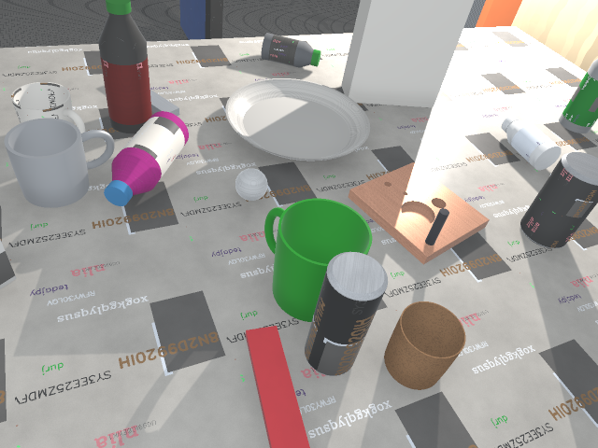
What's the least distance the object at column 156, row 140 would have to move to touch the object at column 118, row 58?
~29mm

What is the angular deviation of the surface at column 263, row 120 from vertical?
~90°

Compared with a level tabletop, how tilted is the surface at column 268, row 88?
~39°

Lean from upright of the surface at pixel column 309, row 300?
~3°

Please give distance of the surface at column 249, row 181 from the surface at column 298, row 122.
~215mm

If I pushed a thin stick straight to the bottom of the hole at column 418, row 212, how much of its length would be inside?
~8mm

